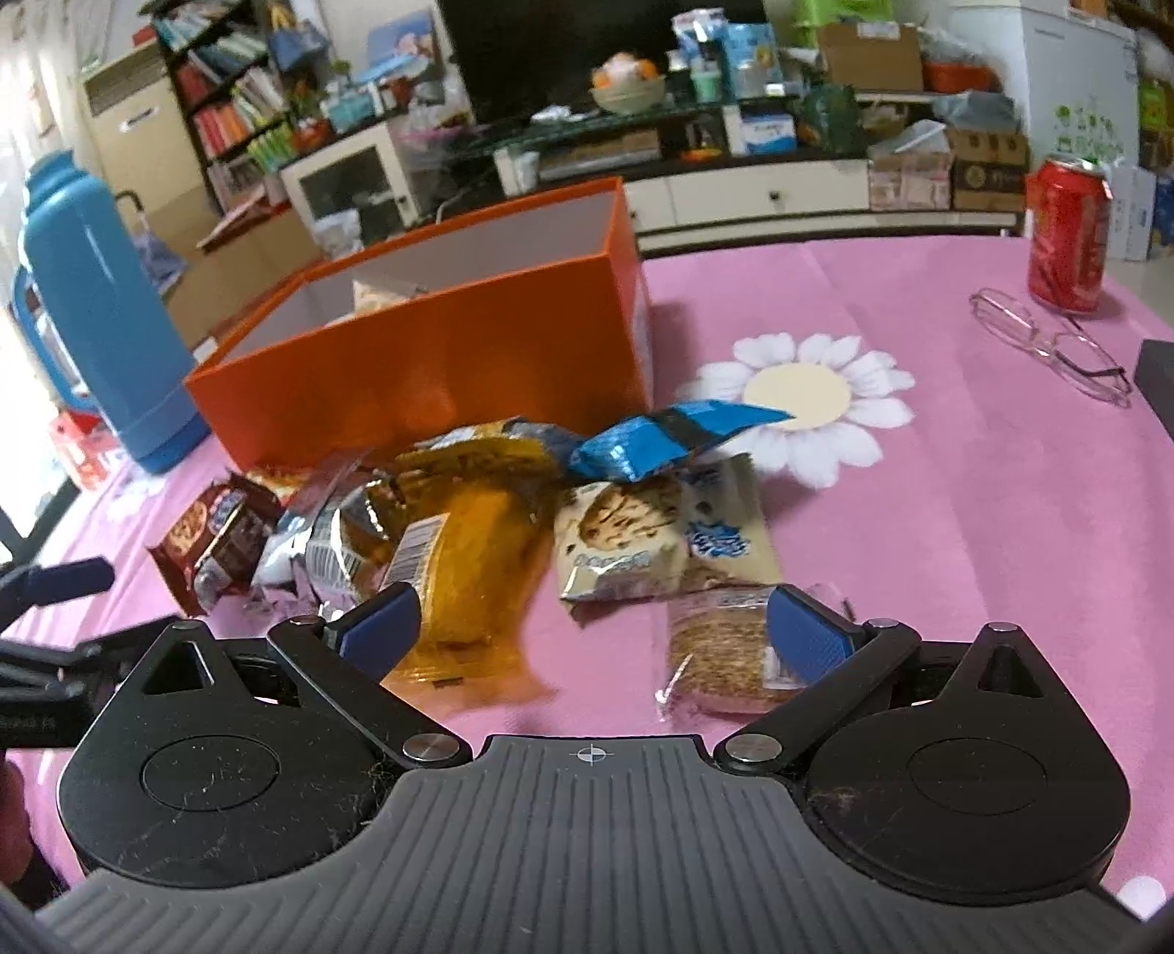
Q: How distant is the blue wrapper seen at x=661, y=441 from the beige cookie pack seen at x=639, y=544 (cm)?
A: I get 4.0 centimetres.
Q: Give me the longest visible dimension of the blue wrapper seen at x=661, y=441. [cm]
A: I'd say 8.5 centimetres.
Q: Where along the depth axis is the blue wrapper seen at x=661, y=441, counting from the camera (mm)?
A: 206 millimetres, roughly.
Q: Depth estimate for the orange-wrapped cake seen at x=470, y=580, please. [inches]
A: I'd estimate 7.7 inches.
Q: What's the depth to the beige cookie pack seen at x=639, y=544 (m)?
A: Estimated at 0.209 metres.
